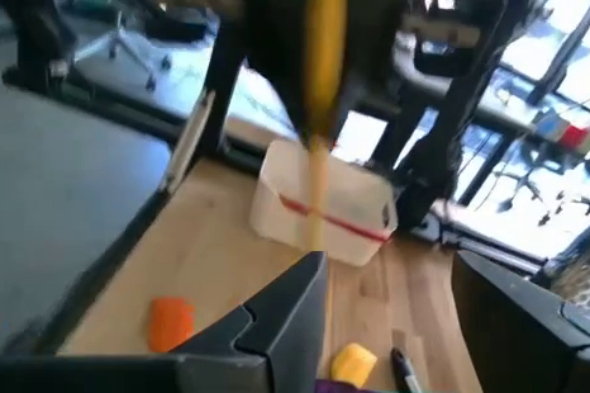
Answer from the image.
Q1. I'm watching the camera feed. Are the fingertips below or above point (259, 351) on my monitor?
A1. above

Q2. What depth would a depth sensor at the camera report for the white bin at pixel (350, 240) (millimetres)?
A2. 536 mm

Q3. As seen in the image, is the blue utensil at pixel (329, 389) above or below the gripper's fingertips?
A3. below

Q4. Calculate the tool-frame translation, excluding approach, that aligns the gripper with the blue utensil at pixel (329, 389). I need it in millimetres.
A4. left: 36 mm, down: 261 mm

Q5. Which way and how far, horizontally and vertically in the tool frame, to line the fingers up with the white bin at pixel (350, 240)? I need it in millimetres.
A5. left: 19 mm, down: 188 mm

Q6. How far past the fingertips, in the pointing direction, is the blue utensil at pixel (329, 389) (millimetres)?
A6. 208 mm

